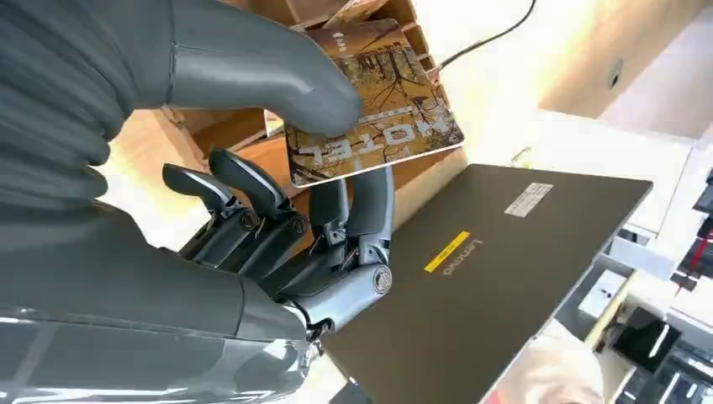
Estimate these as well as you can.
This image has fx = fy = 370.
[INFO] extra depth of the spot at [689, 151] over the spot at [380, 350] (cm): 15.1
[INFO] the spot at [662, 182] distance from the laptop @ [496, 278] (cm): 40.7
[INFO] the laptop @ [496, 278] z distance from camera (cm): 37.4
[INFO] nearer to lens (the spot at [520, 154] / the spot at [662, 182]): spot at [662, 182]
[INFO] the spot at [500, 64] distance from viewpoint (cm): 55.0
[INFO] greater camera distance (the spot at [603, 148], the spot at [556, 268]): spot at [603, 148]
